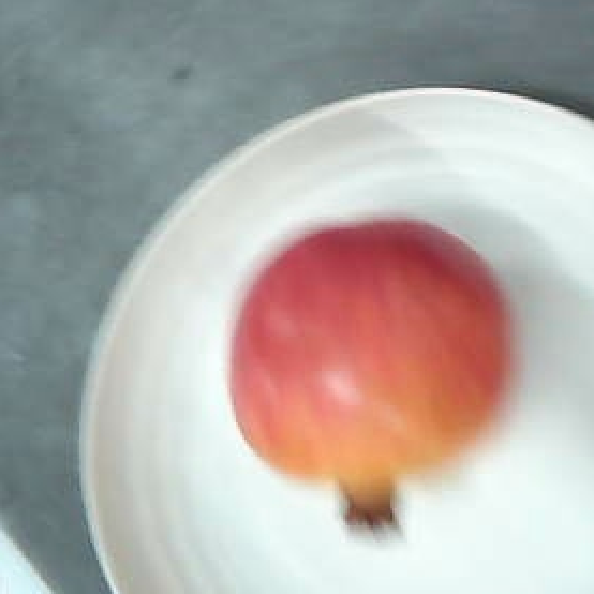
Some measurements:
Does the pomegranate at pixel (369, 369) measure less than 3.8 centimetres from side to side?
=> Nope.
